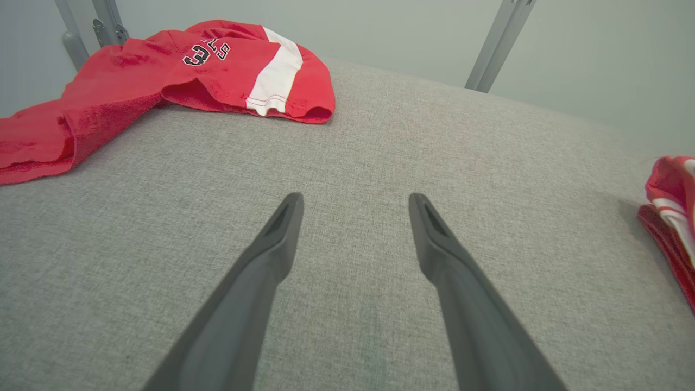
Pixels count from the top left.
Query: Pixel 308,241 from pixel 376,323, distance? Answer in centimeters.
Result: 6.0
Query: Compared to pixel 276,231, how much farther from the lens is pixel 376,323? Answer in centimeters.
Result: 5.5
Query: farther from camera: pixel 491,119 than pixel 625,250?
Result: yes
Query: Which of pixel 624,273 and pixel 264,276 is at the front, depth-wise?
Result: pixel 264,276
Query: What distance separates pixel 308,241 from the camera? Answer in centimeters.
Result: 16.3
